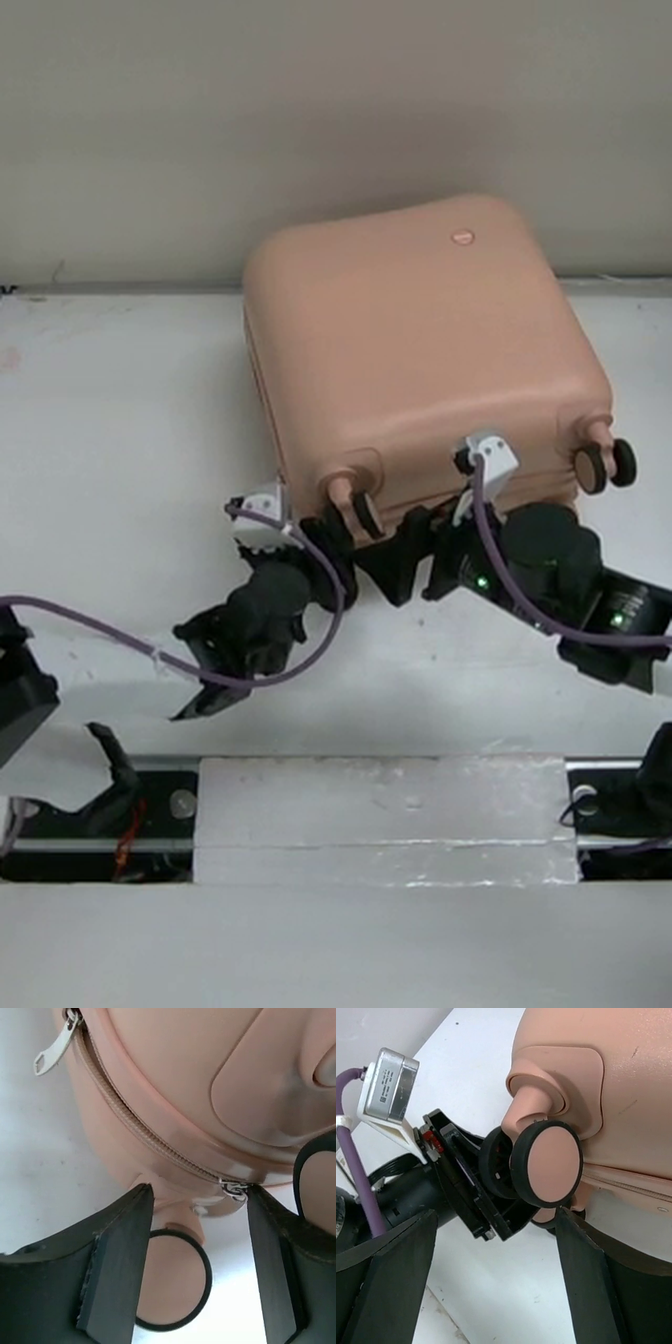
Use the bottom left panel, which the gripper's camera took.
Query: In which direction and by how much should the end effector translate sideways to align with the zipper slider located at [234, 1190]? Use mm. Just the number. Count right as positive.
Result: 16
